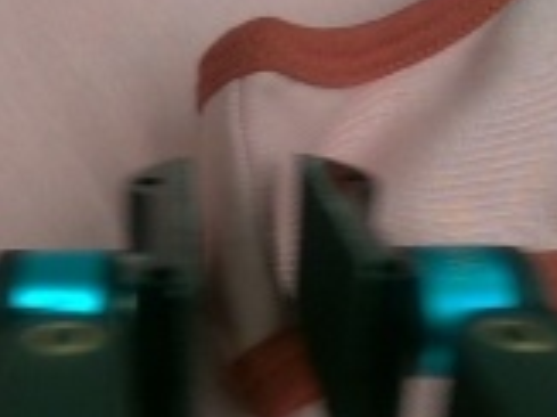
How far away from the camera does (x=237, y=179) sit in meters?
0.10

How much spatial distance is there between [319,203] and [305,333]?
0.052 feet

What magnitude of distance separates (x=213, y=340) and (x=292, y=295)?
0.037ft

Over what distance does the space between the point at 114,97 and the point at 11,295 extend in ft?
0.20

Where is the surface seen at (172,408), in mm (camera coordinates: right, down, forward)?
(-11, 20, 72)

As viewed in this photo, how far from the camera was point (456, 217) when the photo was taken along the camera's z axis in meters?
0.11

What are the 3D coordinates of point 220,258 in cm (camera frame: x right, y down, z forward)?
(-0.8, 0.6, 9.6)

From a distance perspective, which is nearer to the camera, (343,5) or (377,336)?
(377,336)

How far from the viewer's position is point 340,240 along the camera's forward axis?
0.08 metres

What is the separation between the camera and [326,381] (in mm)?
85

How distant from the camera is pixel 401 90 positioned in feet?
0.40

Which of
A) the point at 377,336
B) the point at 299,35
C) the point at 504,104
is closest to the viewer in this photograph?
the point at 377,336

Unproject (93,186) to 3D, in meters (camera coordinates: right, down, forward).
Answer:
(-0.029, -0.003, 0.114)

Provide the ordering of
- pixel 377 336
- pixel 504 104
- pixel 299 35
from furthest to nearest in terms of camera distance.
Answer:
pixel 504 104, pixel 299 35, pixel 377 336

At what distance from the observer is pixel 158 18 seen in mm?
134

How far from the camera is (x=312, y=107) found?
11.1 cm

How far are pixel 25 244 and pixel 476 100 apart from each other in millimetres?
74

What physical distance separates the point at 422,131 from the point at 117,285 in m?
0.06

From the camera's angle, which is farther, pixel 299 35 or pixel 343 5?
pixel 343 5

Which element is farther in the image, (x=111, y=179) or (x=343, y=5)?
(x=343, y=5)

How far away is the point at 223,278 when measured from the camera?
9.5cm

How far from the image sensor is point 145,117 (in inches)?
4.83

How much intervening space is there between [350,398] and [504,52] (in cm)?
8.3
